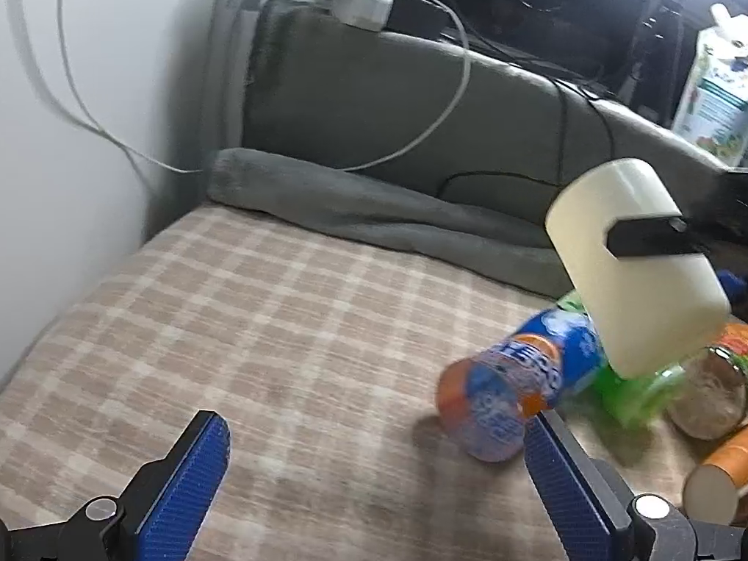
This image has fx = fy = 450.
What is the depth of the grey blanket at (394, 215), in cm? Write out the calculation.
Physical size ≈ 6.0 cm
Endpoints: (385, 247), (402, 187)
Size in the image = sqrt((402 - 385)^2 + (247 - 187)^2) = 62 px
Distance = focal length * physical size / size in the image = 450 * 6.0 / 62 = 43.5 cm
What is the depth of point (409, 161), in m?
0.433
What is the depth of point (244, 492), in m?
0.203
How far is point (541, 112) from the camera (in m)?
0.380
